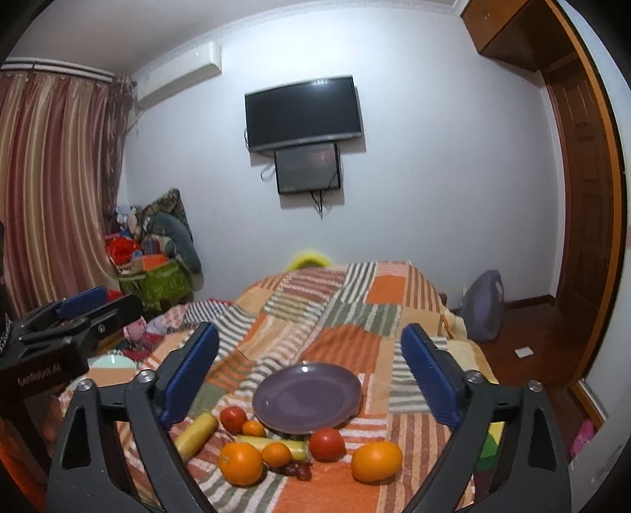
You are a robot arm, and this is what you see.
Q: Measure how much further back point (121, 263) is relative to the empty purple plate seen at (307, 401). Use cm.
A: roughly 102.7 cm
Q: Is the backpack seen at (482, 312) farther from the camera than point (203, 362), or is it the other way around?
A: the backpack seen at (482, 312)
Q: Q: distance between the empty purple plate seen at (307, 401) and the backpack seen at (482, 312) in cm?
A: roughly 134.3 cm
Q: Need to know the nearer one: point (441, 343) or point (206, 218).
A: point (441, 343)
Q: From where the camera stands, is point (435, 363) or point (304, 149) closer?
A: point (435, 363)
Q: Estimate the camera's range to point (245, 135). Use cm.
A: roughly 146.0 cm
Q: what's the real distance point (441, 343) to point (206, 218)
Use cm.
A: roughly 166.0 cm
